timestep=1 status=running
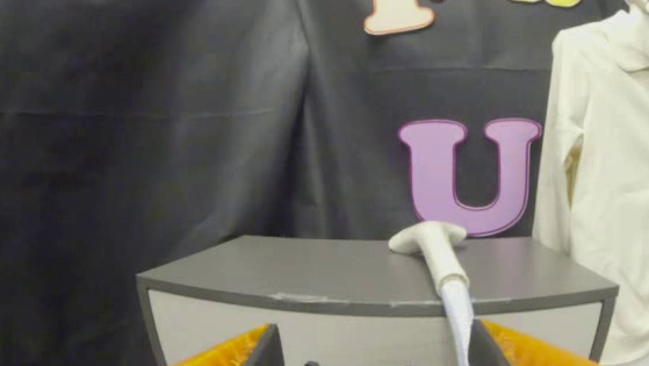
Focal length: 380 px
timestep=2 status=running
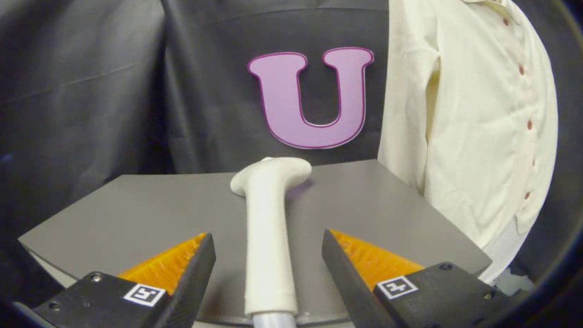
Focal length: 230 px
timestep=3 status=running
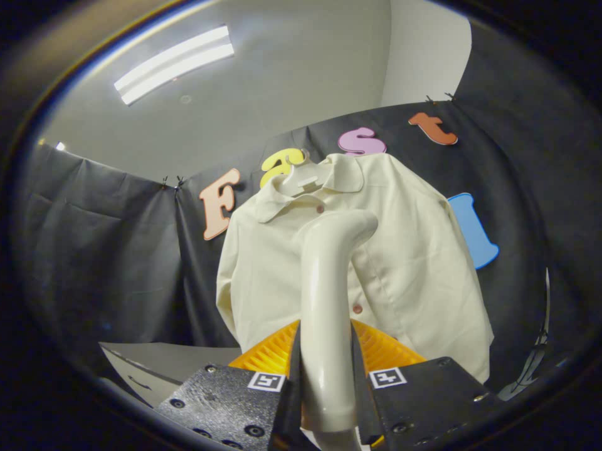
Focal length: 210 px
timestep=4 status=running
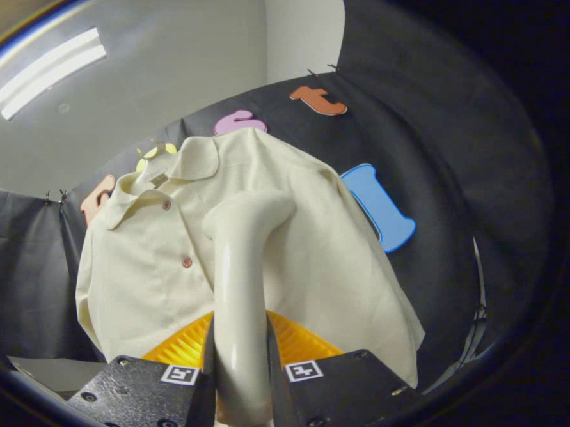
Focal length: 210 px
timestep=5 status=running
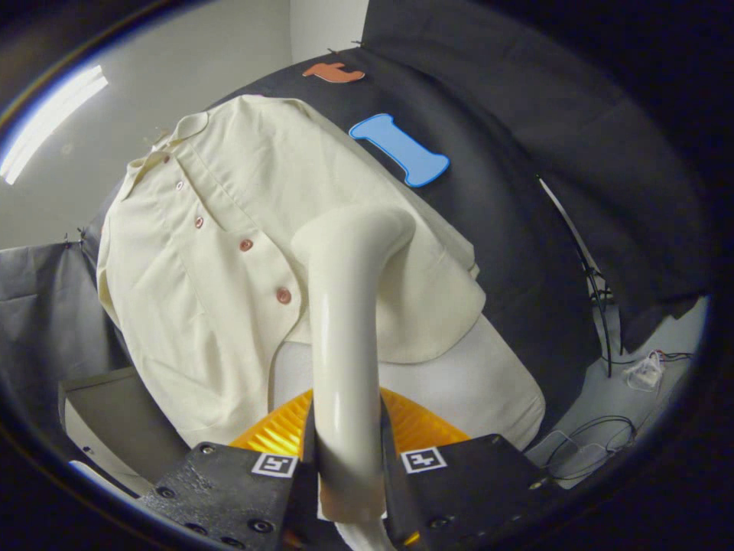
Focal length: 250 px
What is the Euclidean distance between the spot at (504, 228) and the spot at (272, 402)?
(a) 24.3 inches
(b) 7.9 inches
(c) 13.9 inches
a
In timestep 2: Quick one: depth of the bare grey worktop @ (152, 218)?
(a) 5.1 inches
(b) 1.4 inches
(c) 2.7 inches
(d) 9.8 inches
d
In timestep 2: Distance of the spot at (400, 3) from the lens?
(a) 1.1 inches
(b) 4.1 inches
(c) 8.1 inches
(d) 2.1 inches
c
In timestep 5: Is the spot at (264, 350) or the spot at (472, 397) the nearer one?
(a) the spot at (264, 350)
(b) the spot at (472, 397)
b
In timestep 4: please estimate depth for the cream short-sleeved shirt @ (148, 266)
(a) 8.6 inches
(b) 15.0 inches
a
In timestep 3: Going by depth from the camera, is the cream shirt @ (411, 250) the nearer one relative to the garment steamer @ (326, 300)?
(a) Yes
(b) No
b
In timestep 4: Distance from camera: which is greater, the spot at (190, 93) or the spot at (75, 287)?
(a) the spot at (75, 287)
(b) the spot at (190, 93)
b
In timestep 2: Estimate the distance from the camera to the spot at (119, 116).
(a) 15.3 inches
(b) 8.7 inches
a
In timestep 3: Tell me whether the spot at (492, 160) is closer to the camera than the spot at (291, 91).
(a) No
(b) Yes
b
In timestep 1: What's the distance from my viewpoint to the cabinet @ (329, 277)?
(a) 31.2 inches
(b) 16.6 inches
b
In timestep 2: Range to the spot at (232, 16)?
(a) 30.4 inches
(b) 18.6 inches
b
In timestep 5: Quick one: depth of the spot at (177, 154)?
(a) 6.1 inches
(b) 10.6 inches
b
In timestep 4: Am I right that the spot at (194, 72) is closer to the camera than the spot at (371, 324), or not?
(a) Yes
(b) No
b
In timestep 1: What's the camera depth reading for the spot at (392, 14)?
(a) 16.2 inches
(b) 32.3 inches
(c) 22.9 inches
b
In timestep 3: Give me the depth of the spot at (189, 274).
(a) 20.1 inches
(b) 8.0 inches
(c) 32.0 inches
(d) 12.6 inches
c
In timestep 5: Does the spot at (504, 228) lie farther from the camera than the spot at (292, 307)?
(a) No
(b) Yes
b
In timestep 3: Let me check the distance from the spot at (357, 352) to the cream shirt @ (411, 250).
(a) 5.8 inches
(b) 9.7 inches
b
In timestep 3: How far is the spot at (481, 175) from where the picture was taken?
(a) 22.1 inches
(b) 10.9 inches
a
